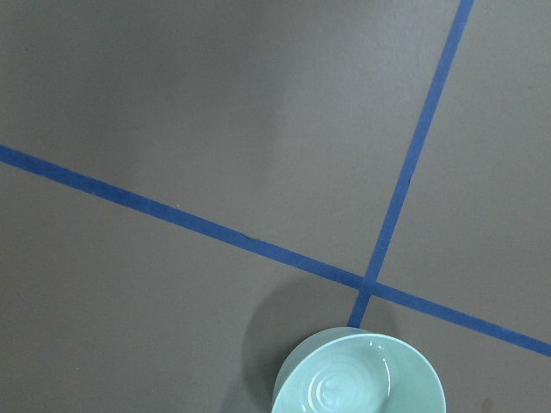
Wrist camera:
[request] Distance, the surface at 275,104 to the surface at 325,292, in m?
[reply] Close to 0.139 meters.
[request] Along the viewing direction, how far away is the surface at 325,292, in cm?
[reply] It's about 29.0 centimeters away.
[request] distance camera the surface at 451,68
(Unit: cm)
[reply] 29.5 centimeters from the camera.
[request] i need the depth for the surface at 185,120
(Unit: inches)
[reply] The surface at 185,120 sits about 10.5 inches away.
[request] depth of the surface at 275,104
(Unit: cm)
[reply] About 27.5 centimeters.
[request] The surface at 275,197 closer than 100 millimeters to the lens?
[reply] Nope
